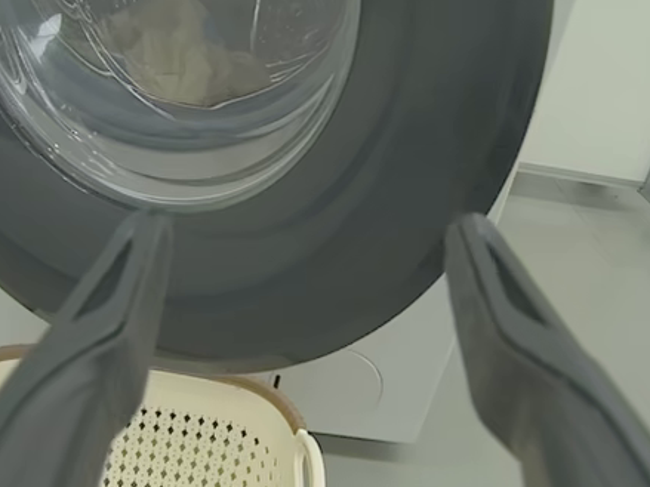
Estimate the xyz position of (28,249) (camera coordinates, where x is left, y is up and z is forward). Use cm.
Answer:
(21.4, -0.5, 52.3)

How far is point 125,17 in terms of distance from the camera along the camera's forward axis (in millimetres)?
541

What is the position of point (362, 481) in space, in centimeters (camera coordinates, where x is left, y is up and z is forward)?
(-3.5, -22.9, 75.2)

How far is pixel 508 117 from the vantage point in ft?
1.09

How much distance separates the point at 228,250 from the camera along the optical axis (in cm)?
44.5

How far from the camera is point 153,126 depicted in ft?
1.90

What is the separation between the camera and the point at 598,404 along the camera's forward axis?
0.08 m

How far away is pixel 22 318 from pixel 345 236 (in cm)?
39.0

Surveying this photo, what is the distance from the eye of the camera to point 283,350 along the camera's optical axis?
0.44m

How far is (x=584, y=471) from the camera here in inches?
2.92

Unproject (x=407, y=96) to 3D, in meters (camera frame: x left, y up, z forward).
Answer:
(-0.041, 0.072, 0.353)

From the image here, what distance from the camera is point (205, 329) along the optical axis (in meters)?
0.46

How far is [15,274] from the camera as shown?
20.82 inches
